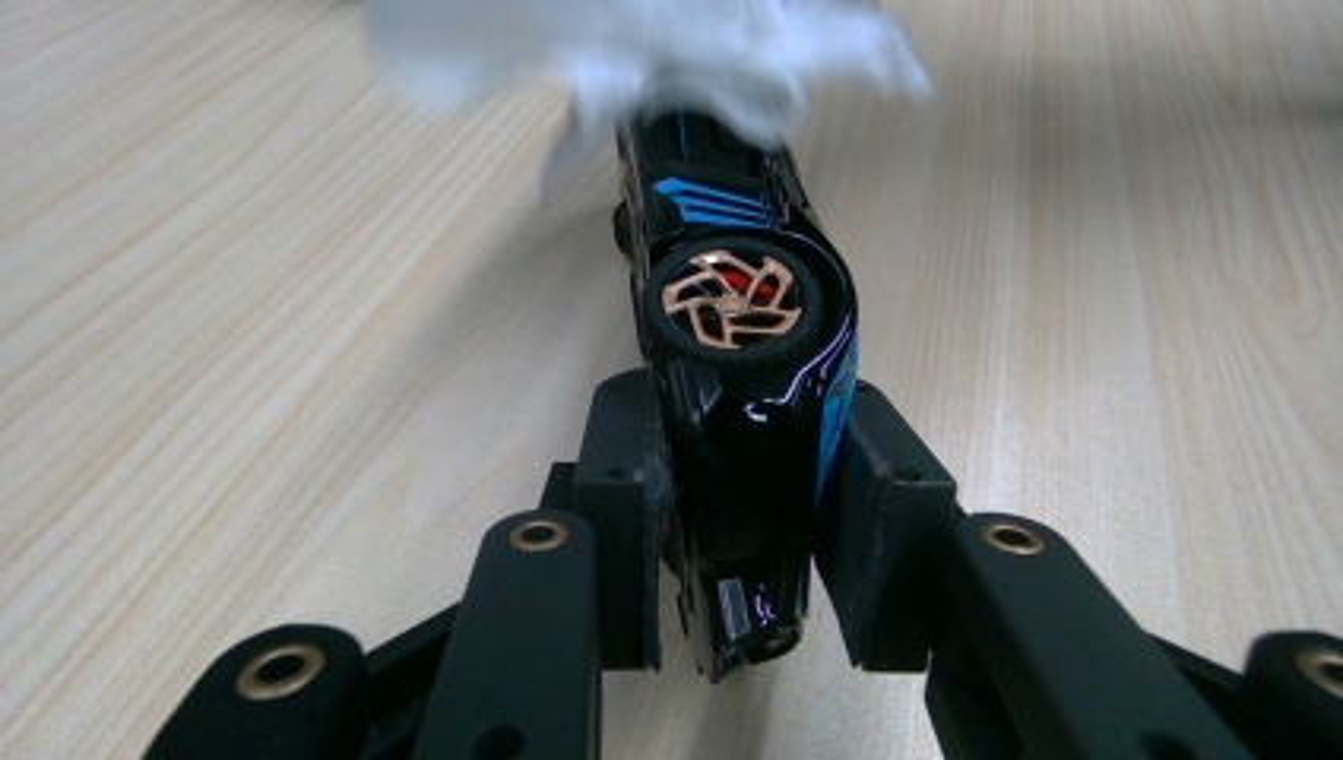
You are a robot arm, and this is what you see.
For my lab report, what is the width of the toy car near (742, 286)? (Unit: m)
0.021 meters
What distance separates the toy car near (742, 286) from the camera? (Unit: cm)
7.6 centimeters
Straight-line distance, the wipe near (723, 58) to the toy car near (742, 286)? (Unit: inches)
1.3 inches
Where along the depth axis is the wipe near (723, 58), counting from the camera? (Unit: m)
0.088 meters
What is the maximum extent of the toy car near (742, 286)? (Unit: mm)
70 millimeters
